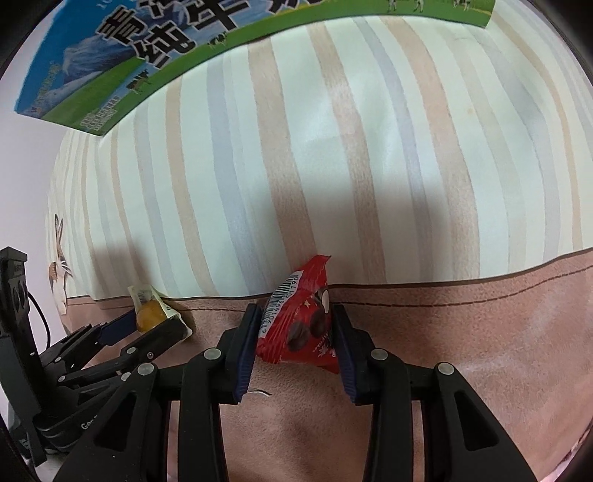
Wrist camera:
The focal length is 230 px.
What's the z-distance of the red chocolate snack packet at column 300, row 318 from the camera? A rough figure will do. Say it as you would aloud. nine centimetres
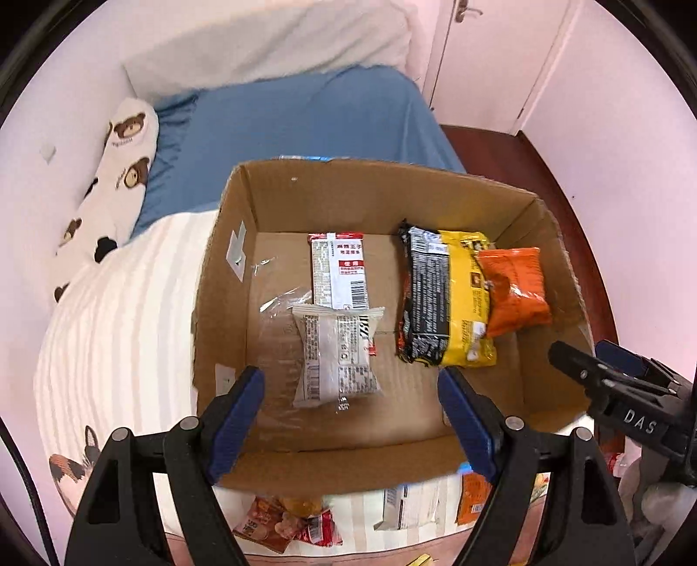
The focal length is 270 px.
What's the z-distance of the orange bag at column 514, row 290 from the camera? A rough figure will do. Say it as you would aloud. twenty-two centimetres
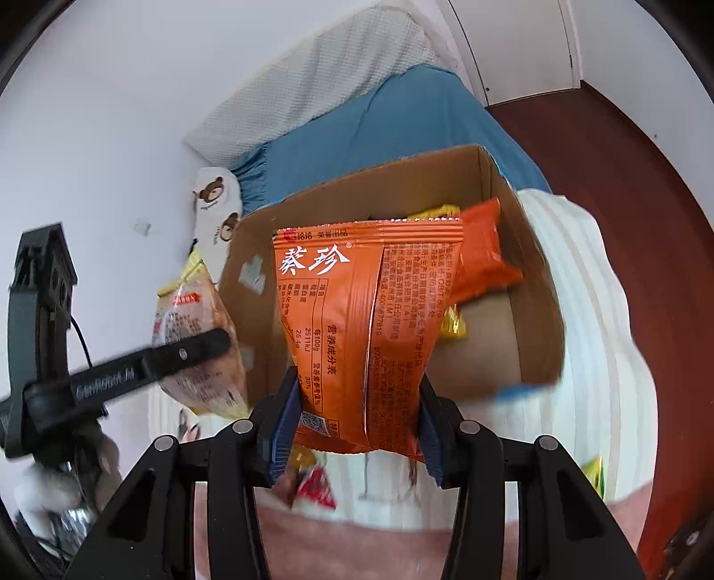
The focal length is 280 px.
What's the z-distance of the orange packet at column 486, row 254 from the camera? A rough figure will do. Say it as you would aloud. twenty-three centimetres
